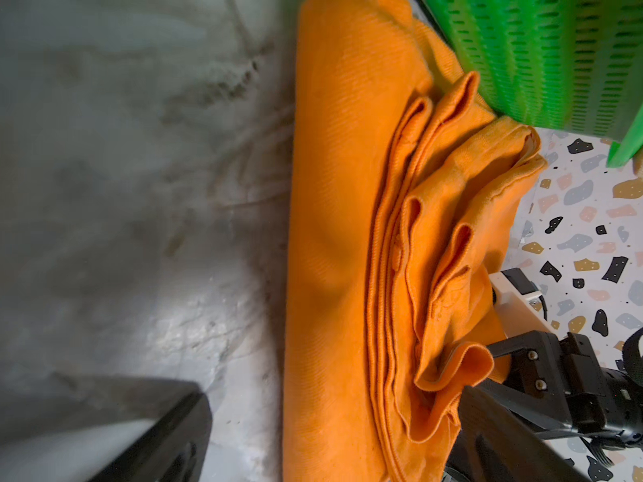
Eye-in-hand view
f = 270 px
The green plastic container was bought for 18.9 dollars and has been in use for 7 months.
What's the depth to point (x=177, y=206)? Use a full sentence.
From the viewpoint of this photo, point (x=177, y=206) is 0.076 m away.

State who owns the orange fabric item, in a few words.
Can't tell from the photo.

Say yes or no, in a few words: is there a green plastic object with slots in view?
Yes, at the top right.

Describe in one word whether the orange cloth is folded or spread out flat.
Folded

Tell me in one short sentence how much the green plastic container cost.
The green plastic container cost 18.9 dollars.

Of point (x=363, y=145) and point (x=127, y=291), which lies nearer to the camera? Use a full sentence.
When point (x=363, y=145) and point (x=127, y=291) are compared by distance to the camera, the closer is point (x=127, y=291).

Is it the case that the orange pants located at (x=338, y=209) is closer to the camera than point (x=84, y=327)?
no

